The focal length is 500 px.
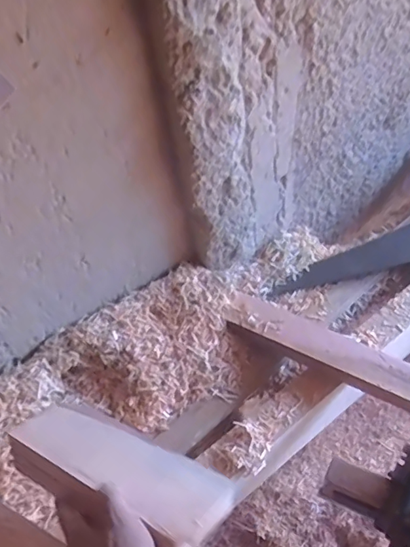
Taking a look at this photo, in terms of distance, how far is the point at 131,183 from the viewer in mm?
761

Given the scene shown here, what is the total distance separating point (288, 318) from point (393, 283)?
0.838 ft

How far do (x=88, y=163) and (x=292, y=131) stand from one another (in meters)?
0.34

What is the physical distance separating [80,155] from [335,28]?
16.26 inches

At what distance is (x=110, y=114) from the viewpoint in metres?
0.69

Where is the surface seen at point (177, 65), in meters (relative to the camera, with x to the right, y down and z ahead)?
(-0.025, -0.234, 0.670)

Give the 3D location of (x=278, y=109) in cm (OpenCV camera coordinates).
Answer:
(11.7, -23.6, 81.5)

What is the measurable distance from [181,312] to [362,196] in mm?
504

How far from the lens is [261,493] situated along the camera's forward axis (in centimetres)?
116.1

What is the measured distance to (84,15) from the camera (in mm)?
622

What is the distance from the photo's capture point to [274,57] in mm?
764

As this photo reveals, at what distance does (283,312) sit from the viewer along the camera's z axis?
0.85 m

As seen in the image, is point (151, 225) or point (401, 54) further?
point (401, 54)

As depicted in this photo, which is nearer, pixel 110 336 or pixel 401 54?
pixel 110 336

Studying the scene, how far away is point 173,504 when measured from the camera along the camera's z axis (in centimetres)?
50.4

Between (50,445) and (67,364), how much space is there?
23.0cm

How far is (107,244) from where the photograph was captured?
30.91 inches

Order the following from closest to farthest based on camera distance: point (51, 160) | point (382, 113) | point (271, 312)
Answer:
point (51, 160) < point (271, 312) < point (382, 113)

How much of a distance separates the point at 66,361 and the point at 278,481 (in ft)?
2.21

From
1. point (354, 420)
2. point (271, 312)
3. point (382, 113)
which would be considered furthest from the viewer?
point (354, 420)

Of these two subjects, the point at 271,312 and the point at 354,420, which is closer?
the point at 271,312

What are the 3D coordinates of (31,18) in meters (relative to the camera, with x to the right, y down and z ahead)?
(-0.163, -0.240, 0.596)

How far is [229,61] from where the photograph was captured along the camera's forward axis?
697 mm
